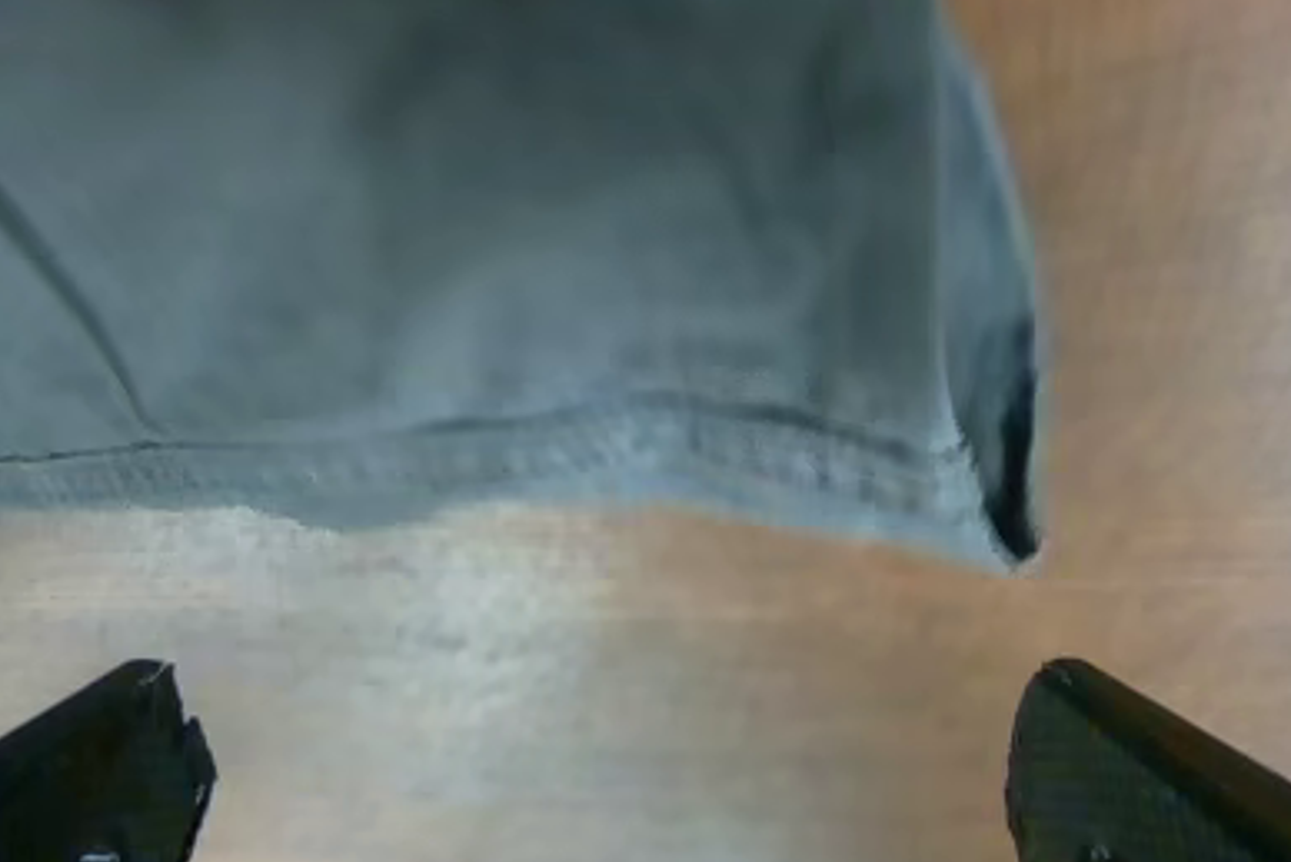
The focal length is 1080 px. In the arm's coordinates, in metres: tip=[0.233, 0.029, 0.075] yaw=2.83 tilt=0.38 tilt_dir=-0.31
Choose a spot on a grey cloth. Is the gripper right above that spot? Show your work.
Grey cloth: pixel (281, 121)
Spot straight below the gripper: (794, 364)
Gap right in the picture ≈ -0.090 m
Gap up in the picture ≈ 0.027 m
Picture right, in the arm's axes = (cos(yaw), sin(yaw)) = (cos(2.83), sin(2.83)) = (-0.952, 0.307)
Picture up, in the arm's axes = (-sin(yaw), cos(yaw)) = (-0.307, -0.952)
Move = gap right × picture right + gap up × picture up = -0.090 × (-0.952, 0.307) + 0.027 × (-0.307, -0.952) = (0.077, -0.053) m
New position = tip + move = (0.233, 0.029) + (0.077, -0.053) = (0.310, -0.024) m
Length of the move = √(0.077² + (-0.053)²) = 0.093 m
Lined up (within 0.02 m)? 0.093 ≥ 0.02, so no
